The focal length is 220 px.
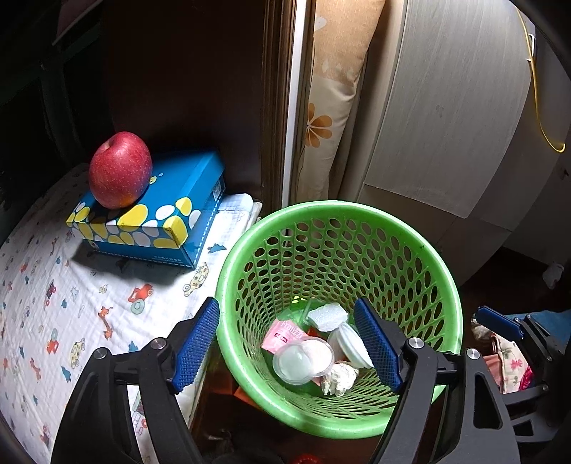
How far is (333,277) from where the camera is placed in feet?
1.257

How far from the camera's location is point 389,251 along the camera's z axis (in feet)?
0.983

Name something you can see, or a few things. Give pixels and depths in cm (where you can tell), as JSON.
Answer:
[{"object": "green mesh wastebasket", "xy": [339, 228]}, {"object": "tissue box", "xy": [157, 211], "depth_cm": 20.6}, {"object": "apple", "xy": [120, 170], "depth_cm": 17.6}]

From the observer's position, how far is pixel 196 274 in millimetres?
257

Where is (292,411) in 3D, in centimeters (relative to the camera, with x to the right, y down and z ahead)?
(0.6, 12.6, 12.9)

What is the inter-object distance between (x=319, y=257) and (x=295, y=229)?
8.2 centimetres

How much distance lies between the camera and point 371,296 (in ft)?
1.171

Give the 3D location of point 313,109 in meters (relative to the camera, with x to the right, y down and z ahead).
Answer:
(0.075, -0.348, 0.493)

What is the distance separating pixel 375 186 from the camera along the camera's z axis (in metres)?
0.538

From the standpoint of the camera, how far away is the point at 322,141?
0.553 meters

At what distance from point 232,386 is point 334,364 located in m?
0.253

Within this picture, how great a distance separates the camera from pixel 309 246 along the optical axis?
0.319 metres

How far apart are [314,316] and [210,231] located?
0.762 ft

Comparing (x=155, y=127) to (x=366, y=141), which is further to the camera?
(x=366, y=141)

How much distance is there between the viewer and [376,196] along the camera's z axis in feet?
1.841

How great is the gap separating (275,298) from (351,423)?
0.831 feet

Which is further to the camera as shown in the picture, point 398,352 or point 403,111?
point 403,111

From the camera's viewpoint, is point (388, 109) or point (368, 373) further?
point (388, 109)
